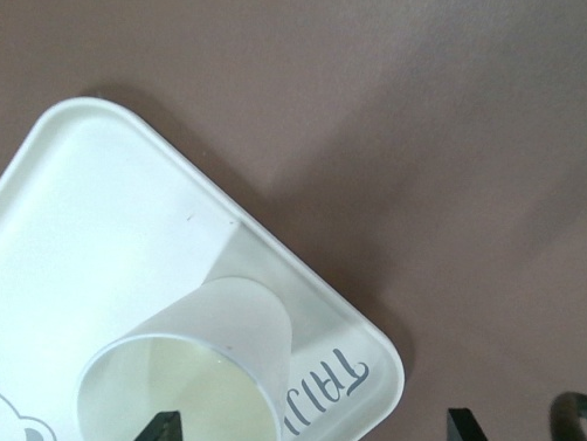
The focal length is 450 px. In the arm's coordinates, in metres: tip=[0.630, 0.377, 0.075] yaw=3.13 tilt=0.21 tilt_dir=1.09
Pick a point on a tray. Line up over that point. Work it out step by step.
Tray: pixel (101, 226)
Spot straight below the gripper: (335, 324)
Gap right in the picture ≈ -0.118 m
Gap up in the picture ≈ 0.052 m
Picture right, in the arm's axes = (cos(yaw), sin(yaw)) = (cos(3.13), sin(3.13)) = (-1.000, 0.012)
Picture up, in the arm's axes = (-sin(yaw), cos(yaw)) = (-0.012, -1.000)
Move = gap right · picture right + gap up · picture up = -0.118 · (-1.000, 0.012) + 0.052 · (-0.012, -1.000) = (0.117, -0.053) m
Target = tip + move = (0.630, 0.377) + (0.117, -0.053) = (0.747, 0.324) m
Distance to move = √(0.117² + (-0.053)²) = 0.128 m
Already lined up (within 0.02 m)? 0.128 ≥ 0.02, so no
